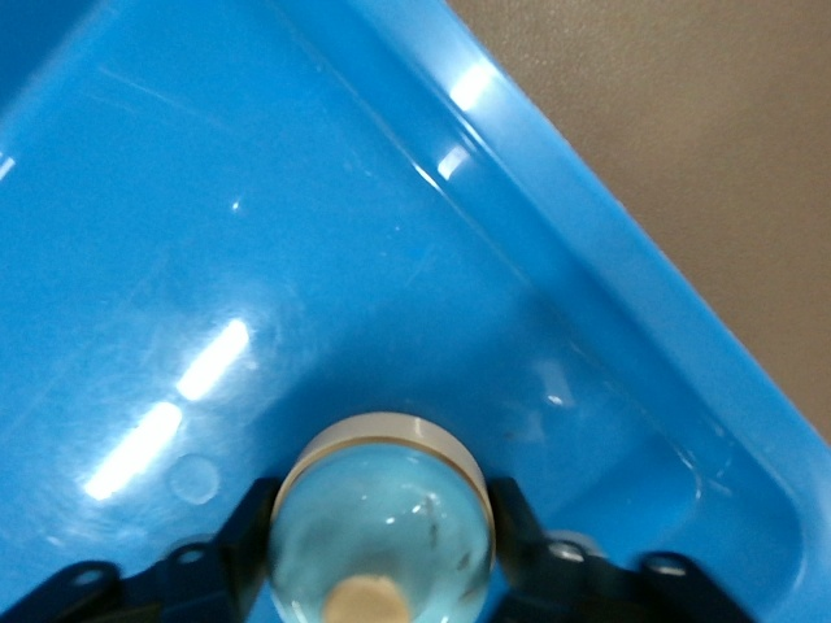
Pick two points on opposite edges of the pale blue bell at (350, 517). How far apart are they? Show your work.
Real span: about 5.8 cm
Edges: (270, 517), (494, 517)
Span in the image = 494 - 270 = 224 px
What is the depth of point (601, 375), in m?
0.143
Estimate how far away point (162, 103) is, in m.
0.135
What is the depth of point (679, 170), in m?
0.135
